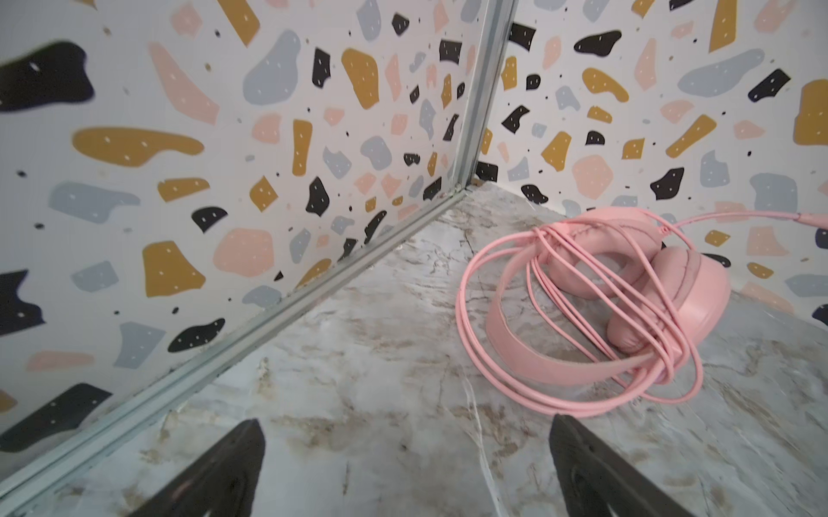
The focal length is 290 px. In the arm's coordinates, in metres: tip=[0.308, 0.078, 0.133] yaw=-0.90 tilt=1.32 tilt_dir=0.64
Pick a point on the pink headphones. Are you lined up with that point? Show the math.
Pink headphones: pixel (698, 295)
Spot straight below the gripper: below the picture
Error right in the picture ≈ 0.226 m
Error up in the picture ≈ 0.116 m
Picture right, in the arm's axes = (cos(yaw), sin(yaw)) = (cos(-0.90), sin(-0.90)) = (0.622, -0.783)
Picture up, in the arm's axes = (-sin(yaw), cos(yaw)) = (0.783, 0.622)
Move = error right · picture right + error up · picture up = 0.226 · (0.622, -0.783) + 0.116 · (0.783, 0.622) = (0.231, -0.105) m
Goal = tip + move = (0.308, 0.078) + (0.231, -0.105) = (0.539, -0.027) m
Length of the move = √(0.231² + (-0.105)²) = 0.254 m
Lined up (within 0.02 m)? 0.254 ≥ 0.02, so no
